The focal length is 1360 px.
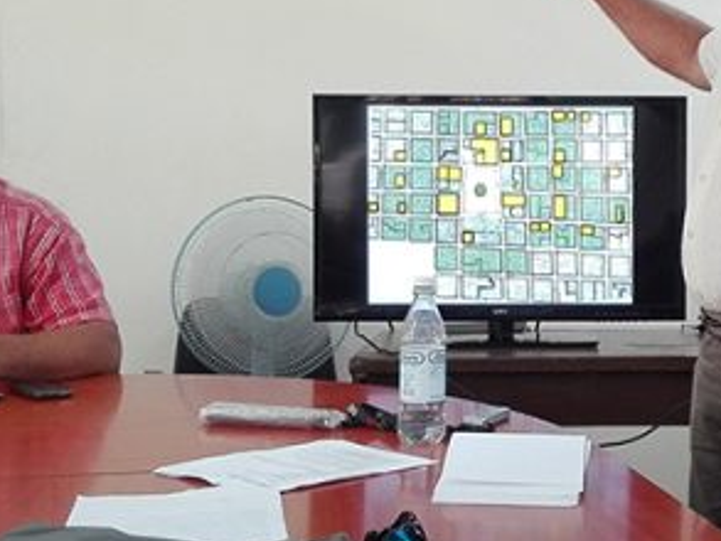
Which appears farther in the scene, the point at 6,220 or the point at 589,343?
the point at 589,343

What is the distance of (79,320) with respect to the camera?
2684 mm

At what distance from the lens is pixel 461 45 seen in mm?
4189

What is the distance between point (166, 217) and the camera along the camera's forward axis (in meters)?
4.17

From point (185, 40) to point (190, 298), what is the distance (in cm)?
86

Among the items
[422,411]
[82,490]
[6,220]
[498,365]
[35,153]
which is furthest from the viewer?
[35,153]

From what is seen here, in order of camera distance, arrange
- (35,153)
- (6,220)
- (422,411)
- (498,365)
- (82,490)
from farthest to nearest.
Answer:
(35,153)
(498,365)
(6,220)
(422,411)
(82,490)

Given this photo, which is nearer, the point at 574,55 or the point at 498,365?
the point at 498,365

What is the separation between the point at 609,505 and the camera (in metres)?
1.65

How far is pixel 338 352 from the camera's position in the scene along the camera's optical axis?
13.7ft

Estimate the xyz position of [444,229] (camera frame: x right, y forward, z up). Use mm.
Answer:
(219, 3567, 106)

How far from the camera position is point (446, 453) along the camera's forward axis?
194 cm

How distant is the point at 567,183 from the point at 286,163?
1008 millimetres

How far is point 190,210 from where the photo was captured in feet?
13.7

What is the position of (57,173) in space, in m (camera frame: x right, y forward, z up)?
(-0.87, 4.14, 0.29)

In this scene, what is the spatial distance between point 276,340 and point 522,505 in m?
2.05

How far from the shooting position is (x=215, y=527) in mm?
1533

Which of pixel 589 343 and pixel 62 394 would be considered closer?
pixel 62 394

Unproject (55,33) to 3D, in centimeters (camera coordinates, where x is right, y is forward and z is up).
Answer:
(-87, 412, 69)

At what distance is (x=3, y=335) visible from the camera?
2.59 metres

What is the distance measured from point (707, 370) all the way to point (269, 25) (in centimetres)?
227

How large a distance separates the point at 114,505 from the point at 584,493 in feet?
1.86

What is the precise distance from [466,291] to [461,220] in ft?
0.61
